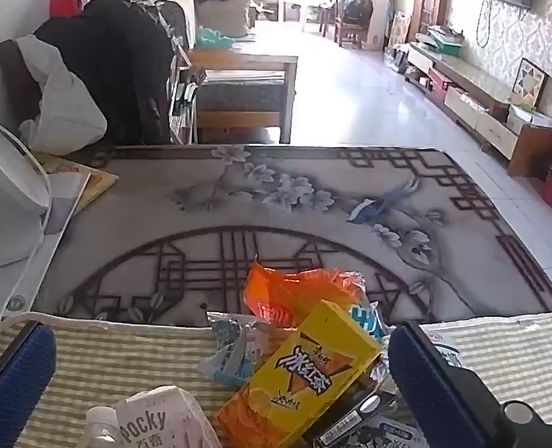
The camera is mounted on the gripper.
[request] How far off is the striped mat near x=510, y=337 from whoever took this picture?
Options: 431 mm | 96 mm | 203 mm | 913 mm
[reply] 431 mm
[request] When you look at this photo, can you tell me which of the two, pixel x=274, y=409 or pixel x=381, y=254, is positioned farther away from the camera that took it?
Options: pixel x=274, y=409 | pixel x=381, y=254
[reply] pixel x=381, y=254
[request] how far is pixel x=381, y=254 from pixel x=369, y=7 in real life
Options: 4896 mm | 2711 mm
[reply] 4896 mm
[request] Depth reading at pixel x=73, y=293?
Options: 429 mm | 268 mm
[reply] 429 mm
